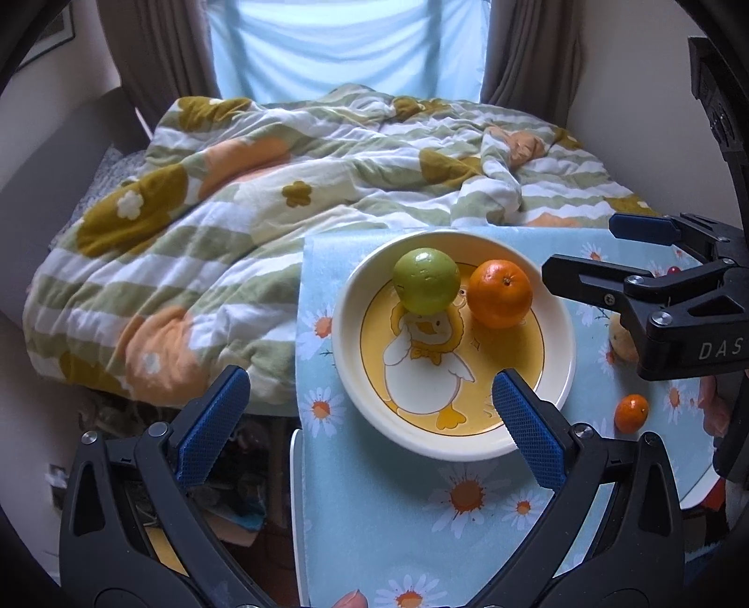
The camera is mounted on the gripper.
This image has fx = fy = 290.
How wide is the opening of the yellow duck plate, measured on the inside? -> 18.6 cm
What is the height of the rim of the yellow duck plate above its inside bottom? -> 2.9 cm
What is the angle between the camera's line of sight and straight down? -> 32 degrees
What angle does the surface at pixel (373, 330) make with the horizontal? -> 8 degrees
